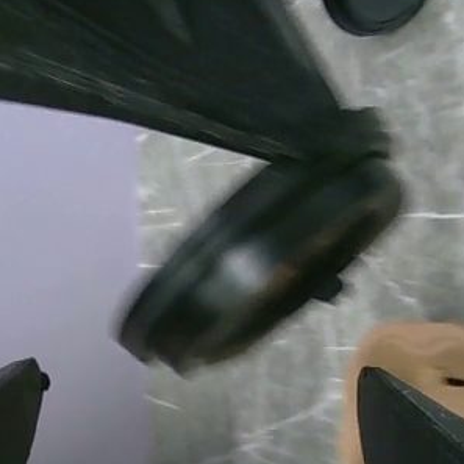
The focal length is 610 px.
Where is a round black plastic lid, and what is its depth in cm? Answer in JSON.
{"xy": [274, 250], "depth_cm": 13.0}
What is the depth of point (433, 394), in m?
0.361
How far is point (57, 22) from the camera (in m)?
0.103
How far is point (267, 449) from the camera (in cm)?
51.0
